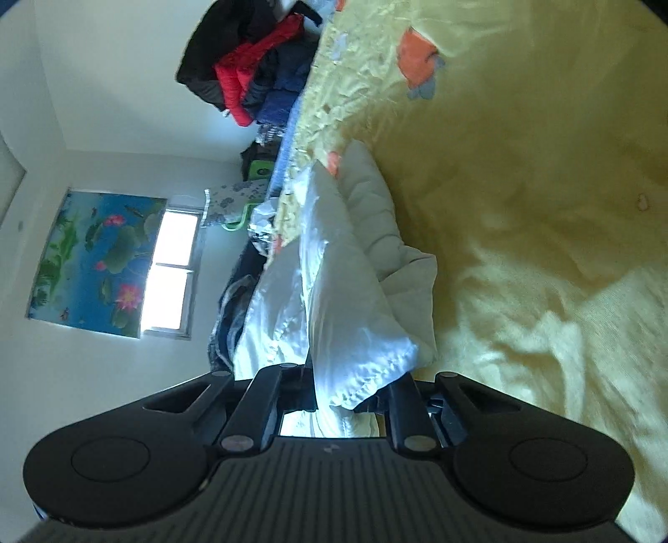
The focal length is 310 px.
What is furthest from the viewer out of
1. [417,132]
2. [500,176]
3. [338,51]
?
[338,51]

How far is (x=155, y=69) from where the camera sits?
162.5cm

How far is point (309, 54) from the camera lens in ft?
3.824

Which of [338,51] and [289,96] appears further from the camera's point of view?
[289,96]

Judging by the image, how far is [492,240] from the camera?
124mm

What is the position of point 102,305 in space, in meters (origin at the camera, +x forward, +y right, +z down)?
(1.921, -1.750, 0.192)

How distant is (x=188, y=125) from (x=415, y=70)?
2.677 metres

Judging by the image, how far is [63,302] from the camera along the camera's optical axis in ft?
5.850

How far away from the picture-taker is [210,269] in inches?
92.19

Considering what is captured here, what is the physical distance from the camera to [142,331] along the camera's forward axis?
6.537 feet

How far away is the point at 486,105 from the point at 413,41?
0.124 m

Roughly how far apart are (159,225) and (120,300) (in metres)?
0.702

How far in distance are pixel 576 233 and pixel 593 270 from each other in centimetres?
1.5

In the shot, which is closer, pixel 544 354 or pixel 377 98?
pixel 544 354

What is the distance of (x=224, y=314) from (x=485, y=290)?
2.755ft

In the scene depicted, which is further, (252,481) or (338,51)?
(338,51)

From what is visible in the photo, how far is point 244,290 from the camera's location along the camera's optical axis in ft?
2.981

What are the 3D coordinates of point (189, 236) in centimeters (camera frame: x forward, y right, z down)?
(239.5, -117.0, -36.2)

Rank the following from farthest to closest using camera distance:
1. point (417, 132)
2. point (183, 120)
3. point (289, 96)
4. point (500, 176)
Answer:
point (183, 120), point (289, 96), point (417, 132), point (500, 176)

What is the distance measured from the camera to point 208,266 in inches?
92.19

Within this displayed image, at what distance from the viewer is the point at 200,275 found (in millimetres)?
2296

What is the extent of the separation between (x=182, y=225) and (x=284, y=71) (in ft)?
5.493

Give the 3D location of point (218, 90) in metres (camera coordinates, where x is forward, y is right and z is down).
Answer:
(1.416, -0.617, -1.047)
